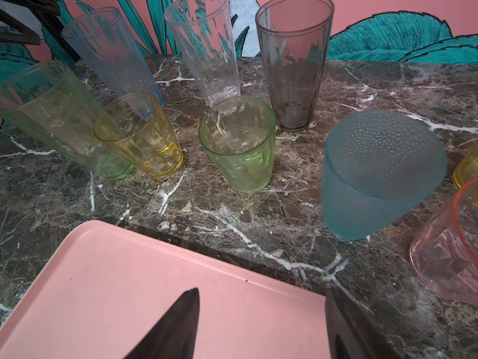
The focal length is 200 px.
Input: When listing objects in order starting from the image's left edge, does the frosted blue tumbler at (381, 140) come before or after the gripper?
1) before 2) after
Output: 2
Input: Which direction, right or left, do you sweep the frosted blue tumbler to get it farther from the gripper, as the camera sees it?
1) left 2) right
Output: 2
